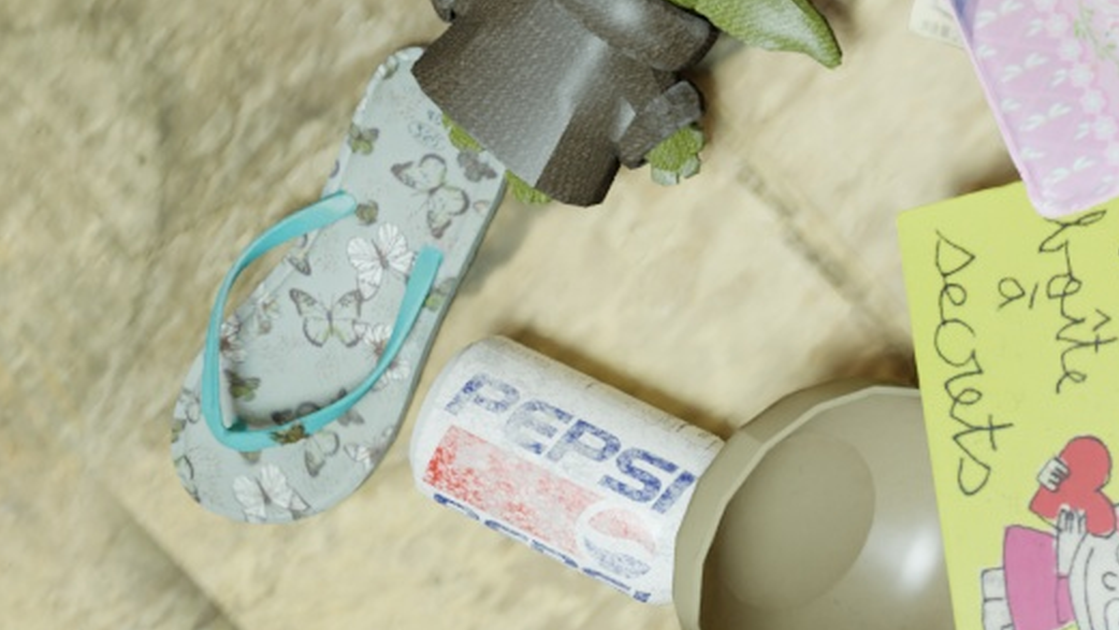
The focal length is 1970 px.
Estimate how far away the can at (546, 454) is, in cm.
85.5
